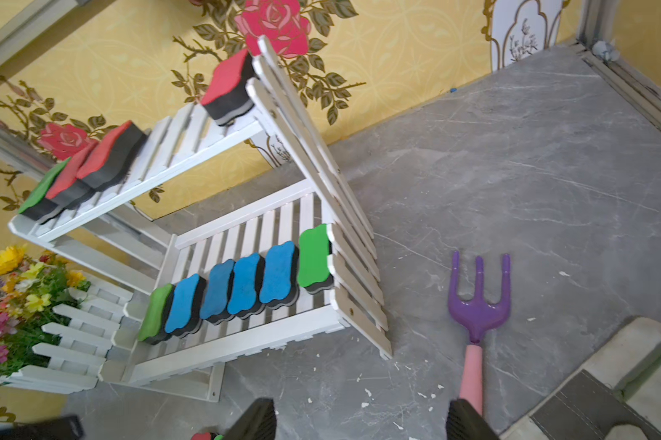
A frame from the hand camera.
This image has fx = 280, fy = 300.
Query: Along the gripper's pointing direction, how far is the fingertip plane from the purple hand fork at pixel (479,316)?
Result: Close to 8.4 inches.
Query: Is the gap between the fingertips and the pink handle at pixel (474,373) smaller than 17 inches?
Result: Yes
Query: Looking at the gripper, is the purple hand fork at pixel (479,316) off to its left or its right?
Result: Going by the photo, right.
